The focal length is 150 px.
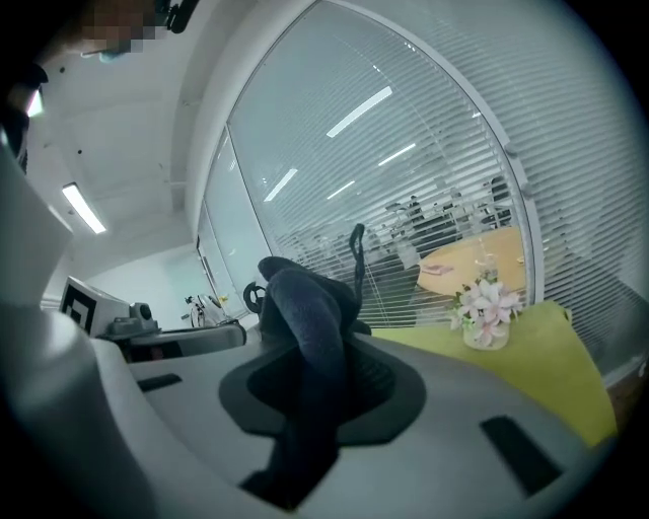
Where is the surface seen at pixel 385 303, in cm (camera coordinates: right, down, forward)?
(23.8, 18.0, 55.5)

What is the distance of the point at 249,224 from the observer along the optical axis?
946 mm

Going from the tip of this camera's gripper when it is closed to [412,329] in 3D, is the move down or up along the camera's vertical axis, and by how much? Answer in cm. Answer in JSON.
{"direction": "down", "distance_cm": 20.0}

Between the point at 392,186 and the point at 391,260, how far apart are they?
237 millimetres

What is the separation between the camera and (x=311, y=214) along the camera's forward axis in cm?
62.9

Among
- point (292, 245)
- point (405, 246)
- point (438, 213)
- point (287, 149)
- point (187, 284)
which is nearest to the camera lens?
point (438, 213)

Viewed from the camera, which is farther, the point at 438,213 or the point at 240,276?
the point at 240,276

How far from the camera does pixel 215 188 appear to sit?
1.194 meters

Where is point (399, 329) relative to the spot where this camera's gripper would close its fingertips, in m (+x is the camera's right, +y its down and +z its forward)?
(0.280, 0.214, 0.391)

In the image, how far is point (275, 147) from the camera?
63.0 centimetres

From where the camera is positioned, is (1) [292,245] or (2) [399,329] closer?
(2) [399,329]

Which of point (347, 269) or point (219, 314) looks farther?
point (219, 314)

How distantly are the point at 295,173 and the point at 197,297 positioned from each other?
1530mm

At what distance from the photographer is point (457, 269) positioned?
36.1cm

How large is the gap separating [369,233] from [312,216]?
25.4 centimetres

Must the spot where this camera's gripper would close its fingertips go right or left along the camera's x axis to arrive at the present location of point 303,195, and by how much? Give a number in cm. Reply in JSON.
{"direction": "left", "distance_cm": 8.1}

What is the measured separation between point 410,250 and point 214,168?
1.668 metres

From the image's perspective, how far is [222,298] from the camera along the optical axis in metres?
1.650

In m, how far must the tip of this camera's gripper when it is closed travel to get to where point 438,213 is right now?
0.442

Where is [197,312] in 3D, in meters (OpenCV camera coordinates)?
(-1.222, 0.535, 1.176)

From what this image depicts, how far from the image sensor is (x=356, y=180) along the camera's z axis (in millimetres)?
471

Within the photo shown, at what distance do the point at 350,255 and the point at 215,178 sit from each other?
143.7cm

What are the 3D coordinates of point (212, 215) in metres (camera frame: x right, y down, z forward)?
(-1.227, -0.460, 1.432)

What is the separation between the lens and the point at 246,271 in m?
1.196

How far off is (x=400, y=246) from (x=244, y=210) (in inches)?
37.59

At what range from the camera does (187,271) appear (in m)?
2.522

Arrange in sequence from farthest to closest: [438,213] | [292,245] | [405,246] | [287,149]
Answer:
[292,245]
[287,149]
[405,246]
[438,213]
